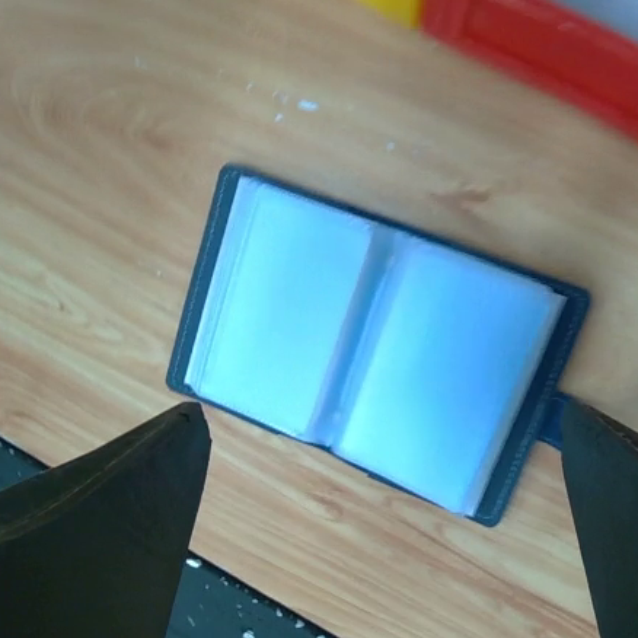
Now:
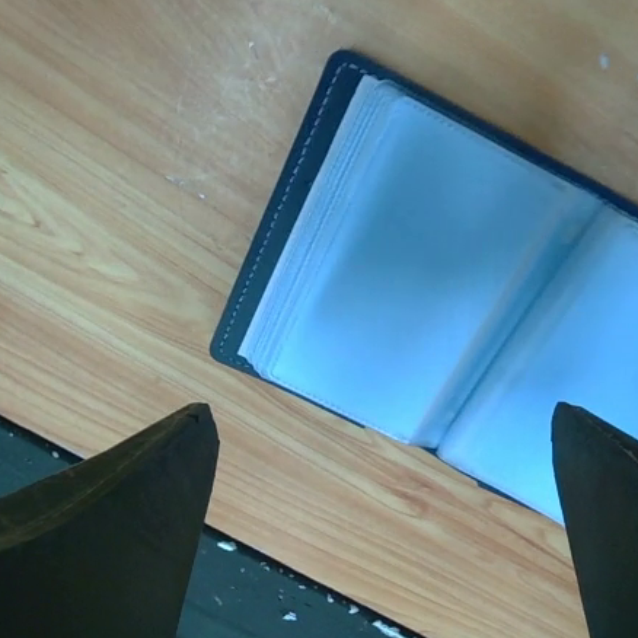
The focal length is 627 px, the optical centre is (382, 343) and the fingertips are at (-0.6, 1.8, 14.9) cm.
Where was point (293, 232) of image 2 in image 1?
[210, 288]
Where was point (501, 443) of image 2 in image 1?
[382, 437]
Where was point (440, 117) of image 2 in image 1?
[290, 194]
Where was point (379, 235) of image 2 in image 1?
[265, 282]
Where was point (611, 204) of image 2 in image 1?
[413, 235]
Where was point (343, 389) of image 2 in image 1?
[256, 399]
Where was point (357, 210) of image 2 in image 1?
[248, 267]
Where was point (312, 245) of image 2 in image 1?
[223, 296]
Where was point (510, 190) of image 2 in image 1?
[341, 237]
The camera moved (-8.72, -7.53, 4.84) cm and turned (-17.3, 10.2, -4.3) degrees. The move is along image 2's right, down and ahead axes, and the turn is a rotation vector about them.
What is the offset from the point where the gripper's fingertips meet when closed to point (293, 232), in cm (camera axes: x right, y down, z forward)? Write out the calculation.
Match in image 1: (210, 288)
Lens distortion: small
With the camera's turn undone = (210, 288) rotated by (17.3, -10.2, 4.3) degrees = (74, 53)
Parallax in x = 74 - 293 = -219 px
Pixels from centre = 74 - 382 = -308 px
Depth = (focal length * move right - pixels from centre * move ahead) / parallax = (627 * (-8.72) - (-308) * 4.84) / (-219) = (-5467.44 - (-1490.72)) / (-219) = -3976.72 / (-219) = 18.2 cm
Right of the camera = (x - centre x) * depth / focal length = (293 - 382) * 18.2 / 627 = -2.6 cm
Down from the camera = (y - centre y) * depth / focal length = (232 - 343) * 18.2 / 627 = -3.2 cm
From the fingertips = (right, down, depth) - fingertips = (-2.6, -3.2, 18.2) - (-0.6, 1.8, 14.9) = (-2.0, -5.0, 3.3) cm
Between the fingers? no
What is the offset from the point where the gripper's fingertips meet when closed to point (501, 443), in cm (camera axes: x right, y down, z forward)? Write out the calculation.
Match in image 1: (382, 437)
Lens distortion: small
With the camera's turn undone = (382, 437) rotated by (17.3, -10.2, 4.3) degrees = (268, 241)
Parallax in x = 268 - 501 = -233 px
Pixels from centre = 268 - 382 = -114 px
Depth = (focal length * move right - pixels from centre * move ahead) / parallax = (627 * (-8.72) - (-114) * 4.84) / (-233) = (-5467.44 - (-551.76)) / (-233) = -4915.68 / (-233) = 21.1 cm
Right of the camera = (x - centre x) * depth / focal length = (501 - 382) * 21.1 / 627 = 4.0 cm
Down from the camera = (y - centre y) * depth / focal length = (443 - 343) * 21.1 / 627 = 3.4 cm
From the fingertips = (right, down, depth) - fingertips = (4.0, 3.4, 21.1) - (-0.6, 1.8, 14.9) = (4.6, 1.6, 6.2) cm
Between the fingers? no
